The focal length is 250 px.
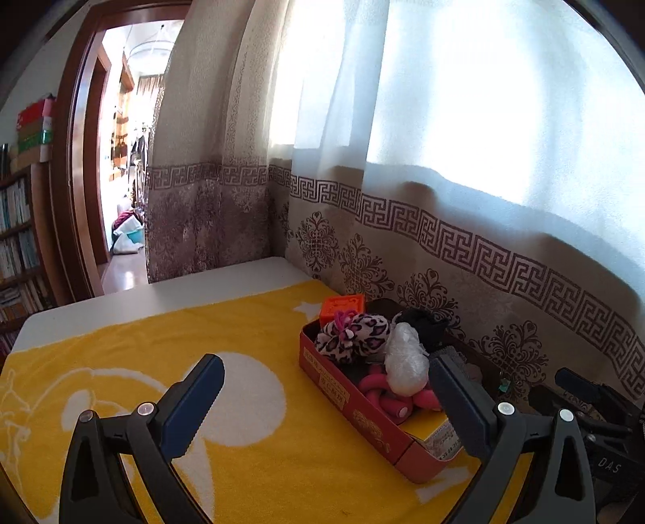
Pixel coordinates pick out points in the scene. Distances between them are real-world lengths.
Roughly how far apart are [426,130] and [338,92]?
8.11 inches

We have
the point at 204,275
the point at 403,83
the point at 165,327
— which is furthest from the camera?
the point at 204,275

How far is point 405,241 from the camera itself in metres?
0.365

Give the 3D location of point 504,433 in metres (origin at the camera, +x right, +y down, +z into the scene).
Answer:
(0.053, 0.045, 0.050)

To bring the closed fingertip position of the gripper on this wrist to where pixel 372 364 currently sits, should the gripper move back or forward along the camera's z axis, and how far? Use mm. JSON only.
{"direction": "forward", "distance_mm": 131}

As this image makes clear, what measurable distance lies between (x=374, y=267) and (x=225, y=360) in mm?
278

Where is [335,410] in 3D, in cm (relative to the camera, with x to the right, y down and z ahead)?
(1.1, 15.2, 27.0)

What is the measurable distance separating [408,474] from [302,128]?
1.944 ft

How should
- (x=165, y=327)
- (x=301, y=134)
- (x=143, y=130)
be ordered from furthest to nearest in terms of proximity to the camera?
(x=143, y=130), (x=301, y=134), (x=165, y=327)

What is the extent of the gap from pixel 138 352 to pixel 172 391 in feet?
1.098

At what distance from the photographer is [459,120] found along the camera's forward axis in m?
0.226

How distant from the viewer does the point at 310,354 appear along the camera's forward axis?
11.79 inches

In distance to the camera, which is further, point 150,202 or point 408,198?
point 150,202

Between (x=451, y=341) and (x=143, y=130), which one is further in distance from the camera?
(x=143, y=130)

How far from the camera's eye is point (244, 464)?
19.2 cm

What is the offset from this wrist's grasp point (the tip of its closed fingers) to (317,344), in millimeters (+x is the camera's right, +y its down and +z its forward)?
(-10, 34, 146)

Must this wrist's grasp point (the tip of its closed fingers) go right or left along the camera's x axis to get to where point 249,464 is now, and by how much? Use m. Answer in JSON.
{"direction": "left", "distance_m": 0.078}

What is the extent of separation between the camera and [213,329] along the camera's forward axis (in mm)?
377

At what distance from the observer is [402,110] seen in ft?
0.926

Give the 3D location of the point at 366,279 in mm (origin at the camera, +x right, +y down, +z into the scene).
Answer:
(69, -9, 429)

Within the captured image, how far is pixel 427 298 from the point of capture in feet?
1.123

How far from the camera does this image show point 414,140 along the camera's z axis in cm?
29.0

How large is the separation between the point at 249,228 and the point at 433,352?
509 mm

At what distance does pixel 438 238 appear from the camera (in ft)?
0.961

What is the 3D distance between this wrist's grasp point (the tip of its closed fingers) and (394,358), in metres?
0.111

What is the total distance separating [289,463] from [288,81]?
718 millimetres

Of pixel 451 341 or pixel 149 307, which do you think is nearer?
pixel 451 341
